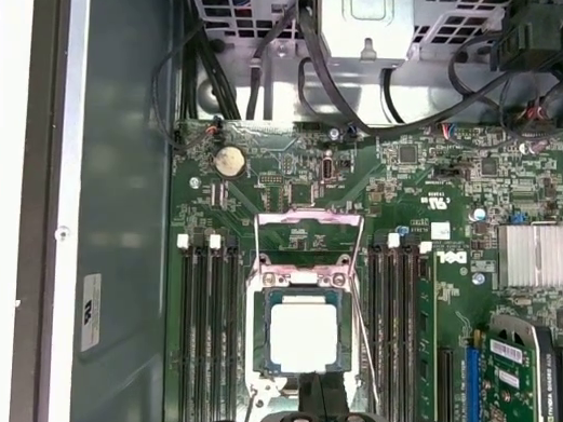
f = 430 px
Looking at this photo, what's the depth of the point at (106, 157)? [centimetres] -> approx. 19.2 cm
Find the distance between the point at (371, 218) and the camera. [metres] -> approx. 0.292 m
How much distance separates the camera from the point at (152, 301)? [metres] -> approx. 0.263 m
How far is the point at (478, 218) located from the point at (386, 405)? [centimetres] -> approx. 14.0 cm
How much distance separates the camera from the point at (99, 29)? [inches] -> approx. 7.2 in
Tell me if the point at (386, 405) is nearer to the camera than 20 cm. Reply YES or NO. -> NO
